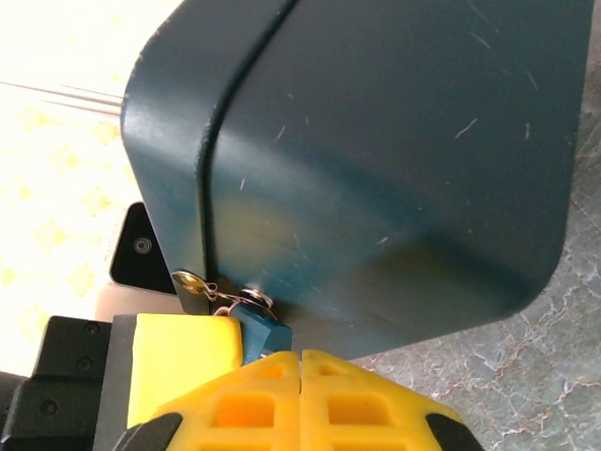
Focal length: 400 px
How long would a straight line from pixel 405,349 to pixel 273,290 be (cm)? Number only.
15.0
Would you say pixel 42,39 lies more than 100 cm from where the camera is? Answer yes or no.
no
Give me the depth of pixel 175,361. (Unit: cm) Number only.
11.7
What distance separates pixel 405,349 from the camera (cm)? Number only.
22.4
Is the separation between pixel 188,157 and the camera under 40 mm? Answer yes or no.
no
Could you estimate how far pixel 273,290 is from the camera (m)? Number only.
0.101
